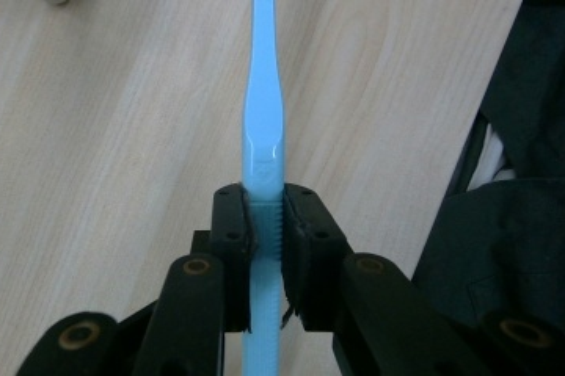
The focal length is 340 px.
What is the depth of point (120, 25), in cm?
15.1
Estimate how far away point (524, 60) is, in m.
0.24
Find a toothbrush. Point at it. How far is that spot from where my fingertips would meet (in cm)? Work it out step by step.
Where the fingertips would meet: at (264, 210), depth ≈ 11.4 cm
Toothbrush: at (264, 107), depth ≈ 8.9 cm
Forward = object depth − fingertip depth = 8.9 − 11.4 = -2.5 cm
Right of the fingertips ≈ -0.2 cm
Down from the fingertips ≈ -2.9 cm
Total distance = √(forward² + right² + down²) = √((-2.5)² + (-0.2)² + (-2.9)²) = 3.8 cm
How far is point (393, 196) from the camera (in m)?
0.15
